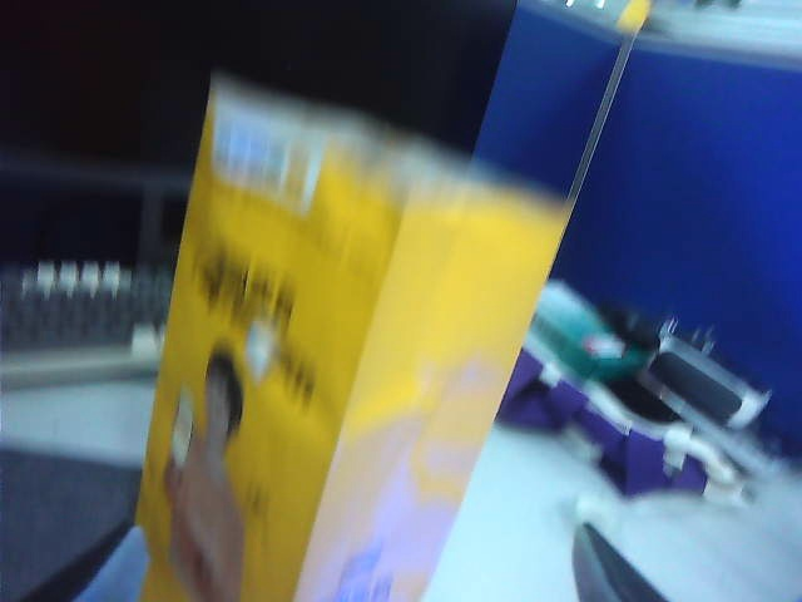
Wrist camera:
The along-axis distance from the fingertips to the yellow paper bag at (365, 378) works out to 3 inches.
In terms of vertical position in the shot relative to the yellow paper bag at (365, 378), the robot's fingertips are further down.
